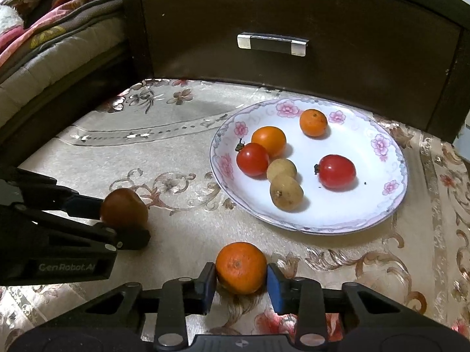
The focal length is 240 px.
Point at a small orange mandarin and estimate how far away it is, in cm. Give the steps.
Pixel: (241, 267)
Endpoints: (241, 241), (241, 295)
Size in pixels = 295 - 241 = 54 px
Physical size ≈ 3.1 cm
Depth = focal length · physical size / size in pixels = 240 · 3.1 / 54 = 13.8 cm
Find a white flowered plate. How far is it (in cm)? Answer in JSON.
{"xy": [356, 137], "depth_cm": 23.4}
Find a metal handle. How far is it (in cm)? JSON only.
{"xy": [272, 44], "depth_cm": 24.4}
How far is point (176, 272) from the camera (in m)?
0.175
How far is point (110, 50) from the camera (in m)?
0.322
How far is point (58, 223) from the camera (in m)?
0.095
